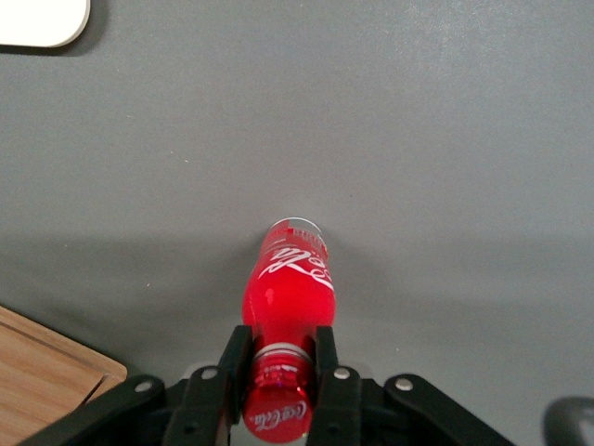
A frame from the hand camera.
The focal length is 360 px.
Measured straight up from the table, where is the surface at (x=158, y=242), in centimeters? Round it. 0 cm.
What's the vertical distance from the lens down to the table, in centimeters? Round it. 28 cm.
